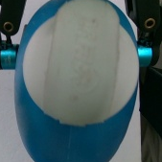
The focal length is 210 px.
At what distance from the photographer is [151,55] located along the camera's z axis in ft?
0.397

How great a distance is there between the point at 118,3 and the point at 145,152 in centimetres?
25.9

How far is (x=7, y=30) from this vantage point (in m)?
0.102

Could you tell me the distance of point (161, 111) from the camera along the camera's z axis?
0.330ft

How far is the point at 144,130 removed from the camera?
15.39 inches

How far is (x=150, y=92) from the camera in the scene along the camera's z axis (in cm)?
11.2

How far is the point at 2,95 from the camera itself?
12.55 inches

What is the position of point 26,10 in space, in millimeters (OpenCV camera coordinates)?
(-91, -119, 335)

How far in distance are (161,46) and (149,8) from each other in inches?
11.50

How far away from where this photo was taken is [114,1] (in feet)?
1.175

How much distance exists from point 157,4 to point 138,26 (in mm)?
14

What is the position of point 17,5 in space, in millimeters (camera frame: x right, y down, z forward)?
(-31, -37, 97)

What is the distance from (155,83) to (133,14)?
0.133ft

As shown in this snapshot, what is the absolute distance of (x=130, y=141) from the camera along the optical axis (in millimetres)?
342

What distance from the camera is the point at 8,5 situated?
9.6 cm

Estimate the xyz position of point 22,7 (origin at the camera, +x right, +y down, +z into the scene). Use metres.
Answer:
(-0.029, -0.036, 0.098)

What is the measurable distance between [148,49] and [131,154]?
0.829 feet
